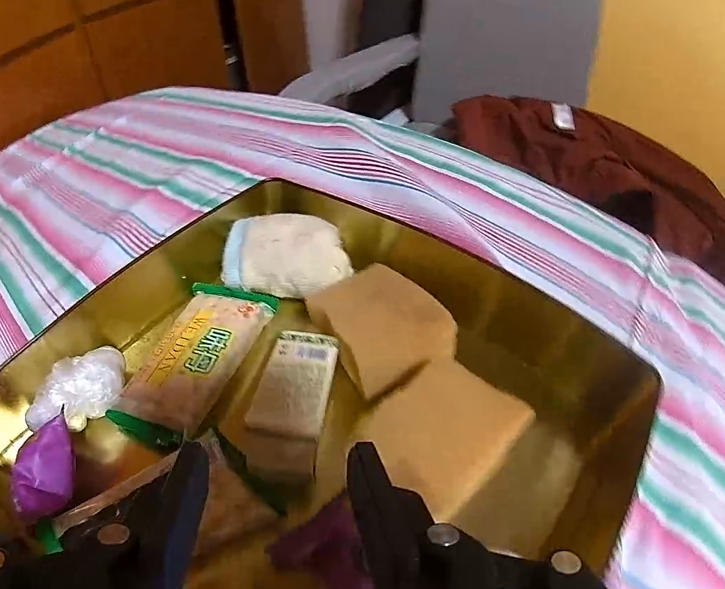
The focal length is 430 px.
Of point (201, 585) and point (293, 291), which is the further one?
point (293, 291)

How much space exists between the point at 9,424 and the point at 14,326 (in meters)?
0.109

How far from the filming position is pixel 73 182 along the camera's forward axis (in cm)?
40.3

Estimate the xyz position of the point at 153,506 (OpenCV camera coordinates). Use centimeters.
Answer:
(-4.4, 4.6, 7.5)

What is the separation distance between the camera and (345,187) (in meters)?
0.364

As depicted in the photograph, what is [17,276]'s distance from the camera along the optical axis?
0.284 meters

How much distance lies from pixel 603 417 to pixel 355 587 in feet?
0.532

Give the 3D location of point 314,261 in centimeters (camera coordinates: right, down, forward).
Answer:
(-2.8, -1.9, 24.9)

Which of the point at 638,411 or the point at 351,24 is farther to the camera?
the point at 351,24

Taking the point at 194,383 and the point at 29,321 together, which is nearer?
the point at 194,383

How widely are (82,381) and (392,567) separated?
0.191 meters

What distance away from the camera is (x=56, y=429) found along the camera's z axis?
0.518 ft

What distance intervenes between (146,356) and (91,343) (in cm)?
4.1

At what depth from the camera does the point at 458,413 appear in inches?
7.10

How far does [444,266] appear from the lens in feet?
0.795

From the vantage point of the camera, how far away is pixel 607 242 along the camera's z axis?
324 mm

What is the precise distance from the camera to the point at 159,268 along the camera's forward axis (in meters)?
0.242
